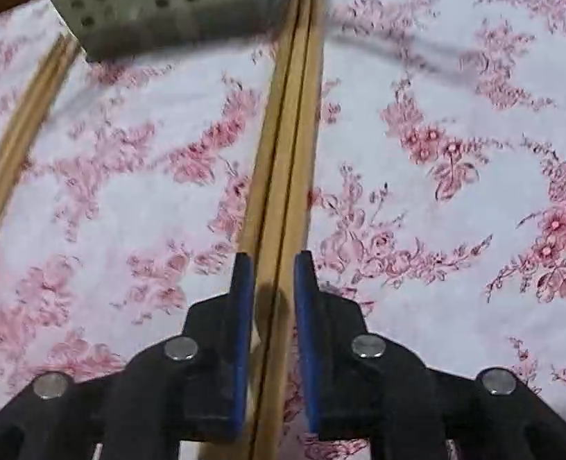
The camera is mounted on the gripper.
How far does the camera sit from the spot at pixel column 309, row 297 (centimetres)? The estimated depth of the spot at pixel column 309, row 297 from the camera is 10.3 centimeters.
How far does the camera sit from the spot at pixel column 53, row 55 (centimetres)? The estimated depth of the spot at pixel column 53, row 55 from the camera is 26.2 centimeters.
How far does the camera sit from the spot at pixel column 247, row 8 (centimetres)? The estimated depth of the spot at pixel column 247, row 8 from the camera is 21.3 centimeters.
